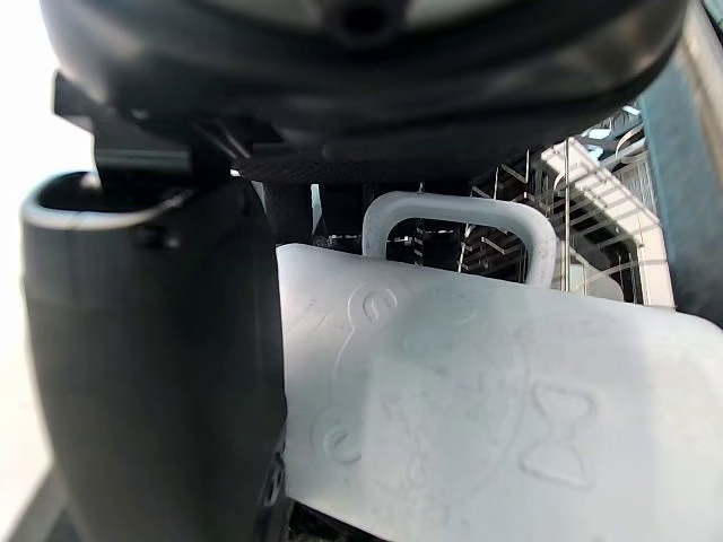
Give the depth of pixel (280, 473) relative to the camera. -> 7.0 cm
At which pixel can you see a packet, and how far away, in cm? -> I can't see the packet here.
